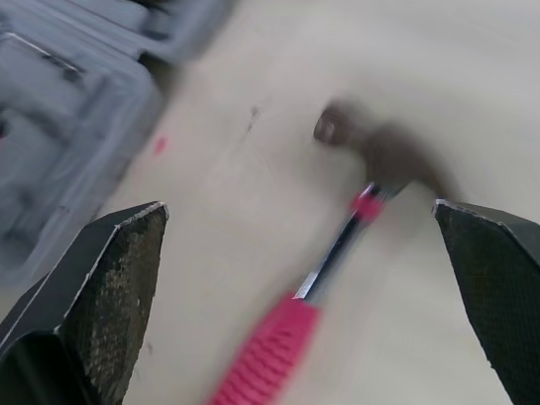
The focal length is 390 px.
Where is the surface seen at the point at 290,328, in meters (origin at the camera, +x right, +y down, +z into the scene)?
(0.008, 0.052, 0.161)

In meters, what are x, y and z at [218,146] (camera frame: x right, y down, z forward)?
(-0.026, -0.028, 0.190)

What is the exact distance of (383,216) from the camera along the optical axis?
0.166 meters

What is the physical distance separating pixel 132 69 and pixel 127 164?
0.156 feet

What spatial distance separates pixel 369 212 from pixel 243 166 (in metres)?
0.062

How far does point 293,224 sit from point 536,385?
0.116 metres

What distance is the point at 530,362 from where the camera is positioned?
0.067m

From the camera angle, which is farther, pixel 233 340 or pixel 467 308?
pixel 233 340

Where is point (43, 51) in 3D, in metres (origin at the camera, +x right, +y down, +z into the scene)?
(-0.124, -0.082, 0.204)

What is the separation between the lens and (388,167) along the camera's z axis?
0.170 meters

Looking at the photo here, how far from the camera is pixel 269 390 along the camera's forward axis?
0.523ft

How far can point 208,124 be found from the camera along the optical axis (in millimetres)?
193

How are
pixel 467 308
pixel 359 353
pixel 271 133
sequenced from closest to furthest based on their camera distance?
pixel 467 308 → pixel 359 353 → pixel 271 133

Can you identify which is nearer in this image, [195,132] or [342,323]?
[342,323]

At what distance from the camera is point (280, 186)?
7.05 inches

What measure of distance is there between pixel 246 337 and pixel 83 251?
115mm

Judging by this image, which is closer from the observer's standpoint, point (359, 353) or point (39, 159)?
point (359, 353)

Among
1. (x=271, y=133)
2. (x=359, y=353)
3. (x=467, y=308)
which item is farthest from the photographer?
(x=271, y=133)

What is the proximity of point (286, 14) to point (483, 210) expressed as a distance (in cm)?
15.4

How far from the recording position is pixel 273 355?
0.525ft

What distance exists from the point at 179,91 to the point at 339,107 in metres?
0.082

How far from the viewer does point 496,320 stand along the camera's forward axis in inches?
2.98

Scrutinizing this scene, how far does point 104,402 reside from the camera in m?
0.064
